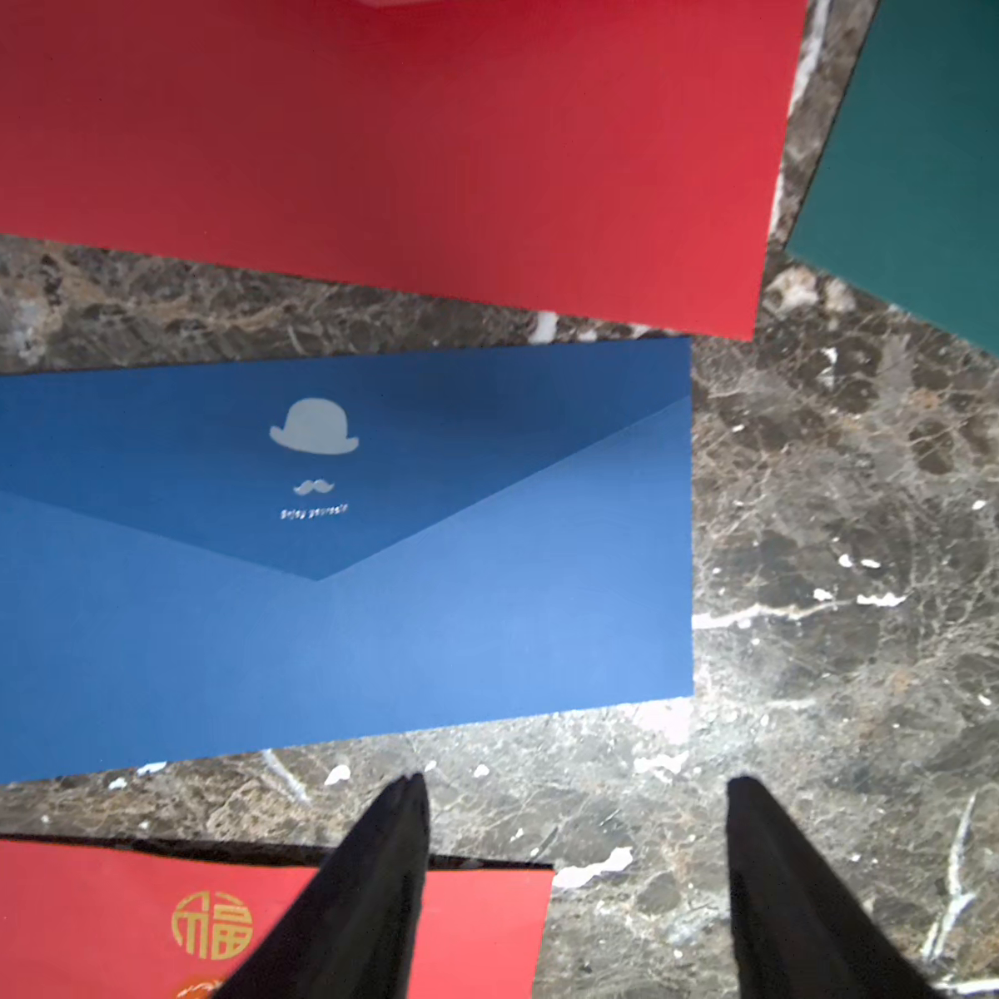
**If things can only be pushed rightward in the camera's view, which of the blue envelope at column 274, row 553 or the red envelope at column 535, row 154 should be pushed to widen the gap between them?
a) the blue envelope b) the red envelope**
b

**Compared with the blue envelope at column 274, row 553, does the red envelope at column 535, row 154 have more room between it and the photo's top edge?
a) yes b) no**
b

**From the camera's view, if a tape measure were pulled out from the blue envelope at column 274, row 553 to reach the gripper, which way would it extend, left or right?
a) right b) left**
a

